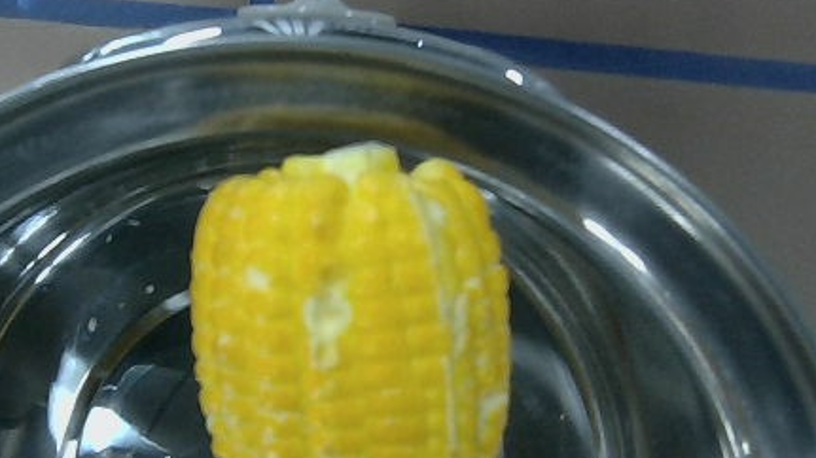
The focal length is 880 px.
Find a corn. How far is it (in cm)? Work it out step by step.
Location: (353, 337)
Endpoints: (209, 421), (504, 421)
Size in the image = 504 - 209 = 295 px
Actual size ≈ 4.4 cm
Distance = focal length × actual size / size in the image = 880 × 4.4 / 295 = 13.1 cm
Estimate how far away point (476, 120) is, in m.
0.163
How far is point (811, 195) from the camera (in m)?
0.297
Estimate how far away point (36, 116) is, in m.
0.158
